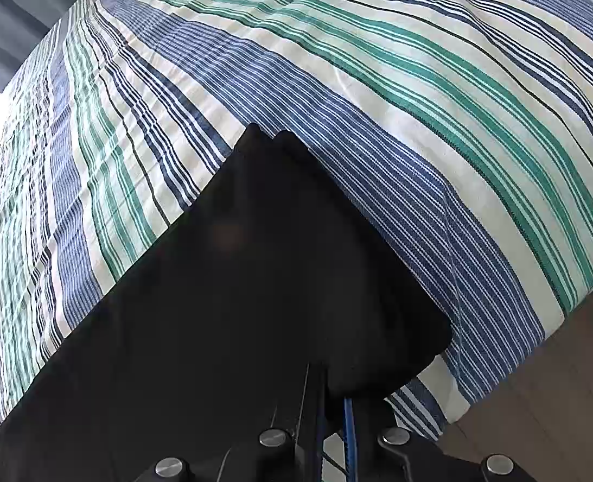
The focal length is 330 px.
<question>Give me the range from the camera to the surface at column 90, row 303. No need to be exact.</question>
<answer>Looks like 22 cm.</answer>
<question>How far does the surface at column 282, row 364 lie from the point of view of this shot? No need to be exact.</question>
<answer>It's roughly 13 cm from the lens.</answer>
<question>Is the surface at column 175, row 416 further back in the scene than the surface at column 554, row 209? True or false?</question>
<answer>true</answer>
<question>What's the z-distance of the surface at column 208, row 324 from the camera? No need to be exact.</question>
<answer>15 cm or so.</answer>
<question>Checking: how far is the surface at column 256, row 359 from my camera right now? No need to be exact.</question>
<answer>The camera is 13 cm from the surface at column 256, row 359.</answer>
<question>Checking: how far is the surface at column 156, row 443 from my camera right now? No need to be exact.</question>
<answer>Around 14 cm.</answer>
